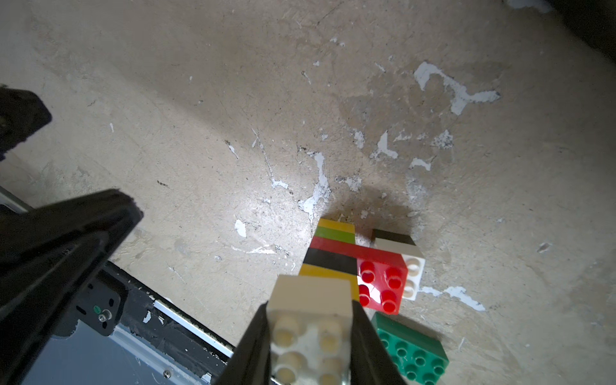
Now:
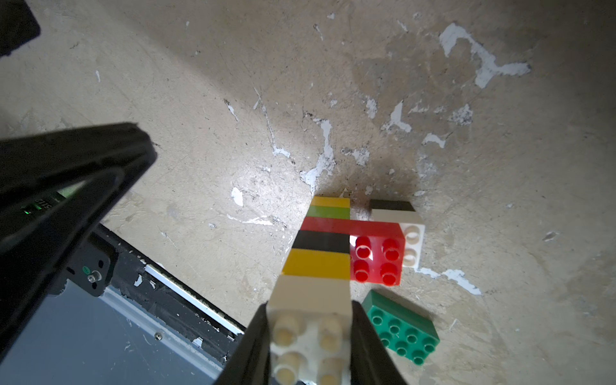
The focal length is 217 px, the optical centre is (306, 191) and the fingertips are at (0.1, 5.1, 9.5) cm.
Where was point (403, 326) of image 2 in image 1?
[410, 348]
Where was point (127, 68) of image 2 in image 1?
[138, 119]
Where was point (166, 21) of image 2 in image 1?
[172, 77]
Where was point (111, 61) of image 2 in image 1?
[124, 114]
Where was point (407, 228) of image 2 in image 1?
[408, 259]
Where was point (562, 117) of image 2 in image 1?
[535, 135]
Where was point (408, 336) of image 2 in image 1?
[416, 358]
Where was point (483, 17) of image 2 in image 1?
[451, 55]
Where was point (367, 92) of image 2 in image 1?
[354, 125]
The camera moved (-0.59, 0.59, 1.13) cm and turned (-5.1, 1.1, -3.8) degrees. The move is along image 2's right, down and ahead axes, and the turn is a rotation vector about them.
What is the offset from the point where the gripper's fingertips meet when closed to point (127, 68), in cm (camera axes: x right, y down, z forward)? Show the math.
In image 1: (138, 119)
Lens distortion: small, but non-square pixels can throw off triangulation
Depth by eye ≈ 19.2 cm
Right of the camera ≈ -15.9 cm
Down from the camera ≈ -10.2 cm
From the fingertips = (right, down, depth) − fingertips = (-15.9, -10.2, 19.2) − (0.1, 5.1, 9.5) = (-16.0, -15.3, 9.7) cm
If I closed now, would that point be between the fingertips? no
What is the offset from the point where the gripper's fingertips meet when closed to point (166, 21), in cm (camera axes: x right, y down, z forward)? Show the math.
In image 1: (172, 77)
Lens distortion: small, but non-square pixels can throw off triangulation
Depth by eye ≈ 17.5 cm
Right of the camera ≈ -11.4 cm
Down from the camera ≈ -12.8 cm
From the fingertips = (right, down, depth) − fingertips = (-11.4, -12.8, 17.5) − (0.1, 5.1, 9.5) = (-11.5, -17.9, 8.0) cm
If I closed now, would that point be between the fingertips? no
